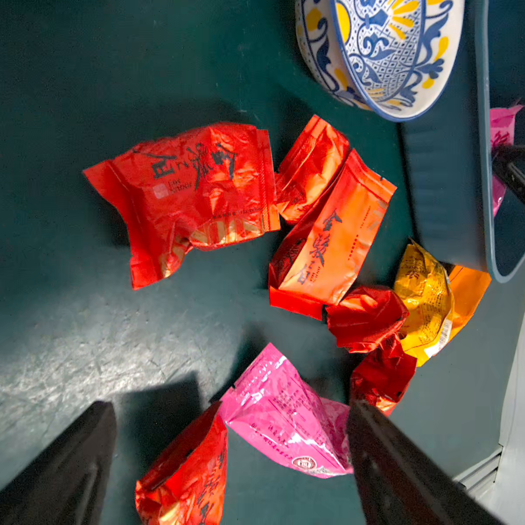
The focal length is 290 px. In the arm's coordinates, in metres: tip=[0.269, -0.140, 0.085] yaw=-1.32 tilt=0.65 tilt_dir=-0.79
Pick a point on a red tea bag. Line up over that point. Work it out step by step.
Red tea bag: pixel (189, 188)
Spot straight below the gripper: (156, 335)
Error right in the image: about 0.009 m
Error up in the image: about 0.071 m
Image right, in the arm's axes = (cos(yaw), sin(yaw)) = (cos(-1.32), sin(-1.32)) = (0.248, -0.969)
Image up, in the arm's axes = (-sin(yaw), cos(yaw)) = (0.969, 0.248)
Move = error right * image right + error up * image up = 0.009 * (0.248, -0.969) + 0.071 * (0.969, 0.248) = (0.071, 0.009) m
Target = tip + move = (0.269, -0.140) + (0.071, 0.009) = (0.340, -0.131) m
Distance to move = sqrt(0.071^2 + 0.009^2) = 0.072 m
Already lined up (within 0.02 m)? 0.072 >= 0.02, so no
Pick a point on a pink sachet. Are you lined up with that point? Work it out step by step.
Pink sachet: pixel (288, 421)
Spot straight below the gripper: (156, 335)
Error right in the image: about 0.072 m
Error up in the image: about -0.061 m
Image right, in the arm's axes = (cos(yaw), sin(yaw)) = (cos(-1.32), sin(-1.32)) = (0.248, -0.969)
Image up, in the arm's axes = (-sin(yaw), cos(yaw)) = (0.969, 0.248)
Move = error right * image right + error up * image up = 0.072 * (0.248, -0.969) + (-0.061) * (0.969, 0.248) = (-0.041, -0.085) m
Target = tip + move = (0.269, -0.140) + (-0.041, -0.085) = (0.228, -0.225) m
Distance to move = sqrt((-0.041)^2 + (-0.085)^2) = 0.094 m
Lined up (within 0.02 m)? 0.094 >= 0.02, so no
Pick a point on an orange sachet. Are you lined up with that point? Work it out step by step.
Orange sachet: pixel (320, 256)
Spot straight below the gripper: (156, 335)
Error right in the image: about 0.094 m
Error up in the image: about 0.036 m
Image right, in the arm's axes = (cos(yaw), sin(yaw)) = (cos(-1.32), sin(-1.32)) = (0.248, -0.969)
Image up, in the arm's axes = (-sin(yaw), cos(yaw)) = (0.969, 0.248)
Move = error right * image right + error up * image up = 0.094 * (0.248, -0.969) + 0.036 * (0.969, 0.248) = (0.058, -0.082) m
Target = tip + move = (0.269, -0.140) + (0.058, -0.082) = (0.327, -0.222) m
Distance to move = sqrt(0.058^2 + (-0.082)^2) = 0.100 m
Lined up (within 0.02 m)? 0.100 >= 0.02, so no
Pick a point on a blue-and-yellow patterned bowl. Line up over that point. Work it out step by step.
Blue-and-yellow patterned bowl: pixel (378, 48)
Spot straight below the gripper: (156, 335)
Error right in the image: about 0.152 m
Error up in the image: about 0.161 m
Image right, in the arm's axes = (cos(yaw), sin(yaw)) = (cos(-1.32), sin(-1.32)) = (0.248, -0.969)
Image up, in the arm's axes = (-sin(yaw), cos(yaw)) = (0.969, 0.248)
Move = error right * image right + error up * image up = 0.152 * (0.248, -0.969) + 0.161 * (0.969, 0.248) = (0.194, -0.107) m
Target = tip + move = (0.269, -0.140) + (0.194, -0.107) = (0.463, -0.247) m
Distance to move = sqrt(0.194^2 + (-0.107)^2) = 0.222 m
Already lined up (within 0.02 m)? 0.222 >= 0.02, so no
